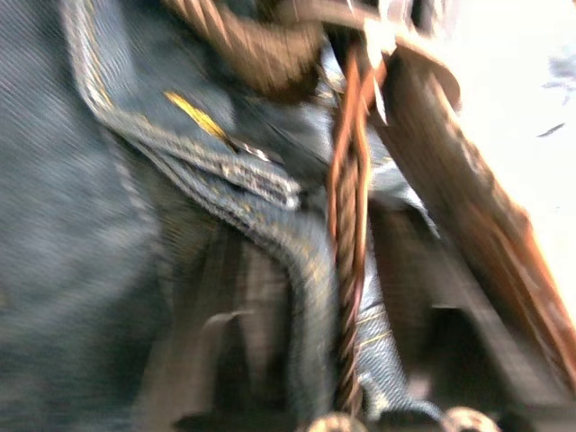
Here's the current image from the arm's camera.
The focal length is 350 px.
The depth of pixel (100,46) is 9 cm.
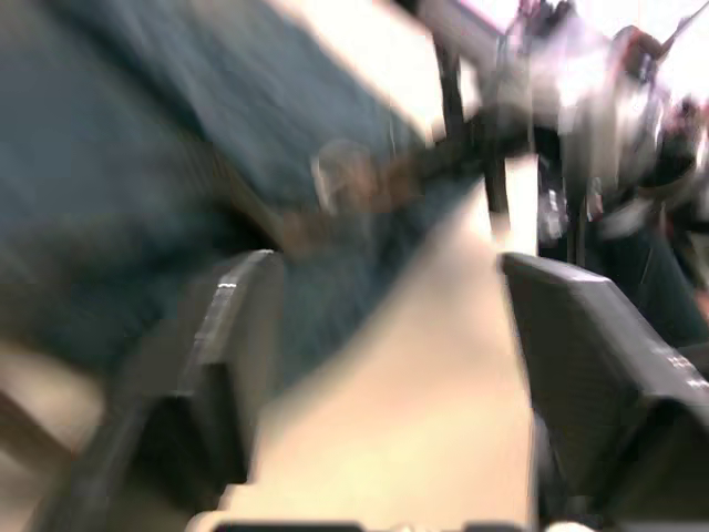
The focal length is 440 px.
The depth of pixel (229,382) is 6 cm.
